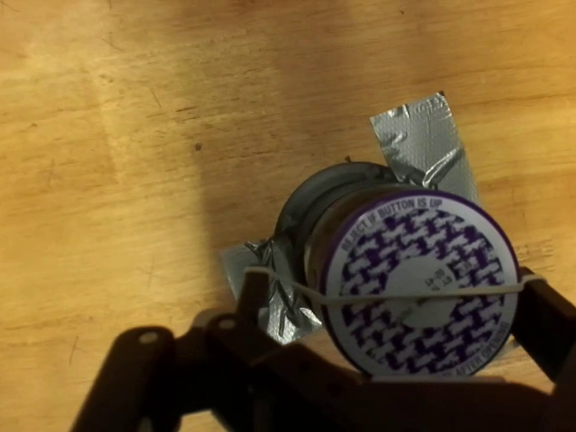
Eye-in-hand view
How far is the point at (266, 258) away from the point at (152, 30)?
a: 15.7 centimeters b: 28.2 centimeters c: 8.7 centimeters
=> a
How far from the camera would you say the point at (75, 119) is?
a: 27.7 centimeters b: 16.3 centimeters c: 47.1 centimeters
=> a
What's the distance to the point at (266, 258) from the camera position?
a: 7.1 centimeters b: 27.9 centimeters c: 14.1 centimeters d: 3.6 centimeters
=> b
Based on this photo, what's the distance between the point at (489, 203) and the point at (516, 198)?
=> 1.8 centimeters.
